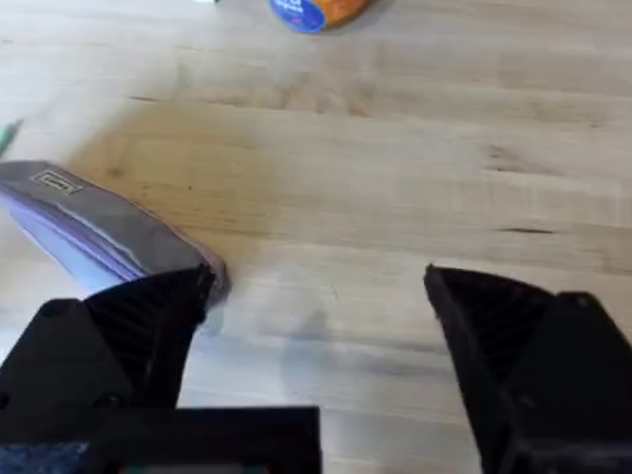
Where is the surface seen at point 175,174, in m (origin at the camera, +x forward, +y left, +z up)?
(0.478, 0.140, 0.062)

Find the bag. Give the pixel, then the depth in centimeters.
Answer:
[104, 231], 36.2 centimeters

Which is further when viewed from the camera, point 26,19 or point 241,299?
point 26,19

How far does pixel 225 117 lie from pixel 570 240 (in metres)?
0.352

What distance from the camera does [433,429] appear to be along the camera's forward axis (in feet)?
1.357

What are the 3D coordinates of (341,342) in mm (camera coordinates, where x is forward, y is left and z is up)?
(434, -23, -95)

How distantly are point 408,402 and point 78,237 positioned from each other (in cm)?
30.0

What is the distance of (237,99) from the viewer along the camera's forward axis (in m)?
0.494

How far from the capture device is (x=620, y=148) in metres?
0.462

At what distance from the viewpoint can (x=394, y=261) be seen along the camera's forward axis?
44.8cm

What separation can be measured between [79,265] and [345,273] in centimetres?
22.4

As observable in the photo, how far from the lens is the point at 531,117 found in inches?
18.61

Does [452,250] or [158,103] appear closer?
[452,250]

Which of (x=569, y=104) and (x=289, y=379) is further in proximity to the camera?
(x=569, y=104)

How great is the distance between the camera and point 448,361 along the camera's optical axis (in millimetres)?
425

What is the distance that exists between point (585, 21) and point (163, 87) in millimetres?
442

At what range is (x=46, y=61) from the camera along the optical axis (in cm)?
51.7

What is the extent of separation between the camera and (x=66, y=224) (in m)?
0.358
